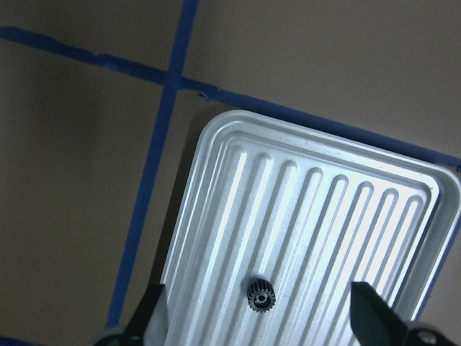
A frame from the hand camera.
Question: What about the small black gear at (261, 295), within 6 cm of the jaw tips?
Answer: No.

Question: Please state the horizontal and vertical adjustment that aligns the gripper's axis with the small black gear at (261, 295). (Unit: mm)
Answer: Right: 11 mm; down: 46 mm.

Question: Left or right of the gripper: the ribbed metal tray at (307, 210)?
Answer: Right.

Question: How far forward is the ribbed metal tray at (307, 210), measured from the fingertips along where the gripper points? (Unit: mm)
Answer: 96 mm.

